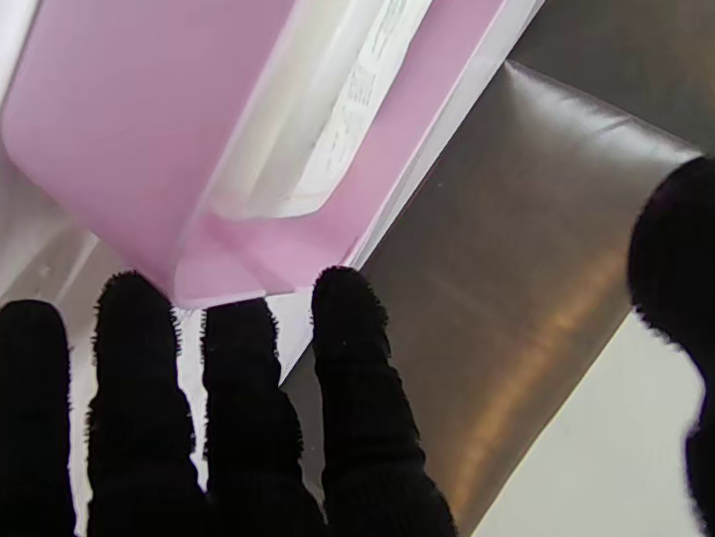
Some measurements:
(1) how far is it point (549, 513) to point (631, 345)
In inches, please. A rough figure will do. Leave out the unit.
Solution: 5
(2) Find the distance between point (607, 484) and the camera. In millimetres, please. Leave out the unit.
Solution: 423
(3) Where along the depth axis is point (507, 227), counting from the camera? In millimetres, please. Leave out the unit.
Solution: 480
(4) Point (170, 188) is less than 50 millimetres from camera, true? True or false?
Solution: False
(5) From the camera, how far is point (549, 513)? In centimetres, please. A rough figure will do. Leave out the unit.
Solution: 42
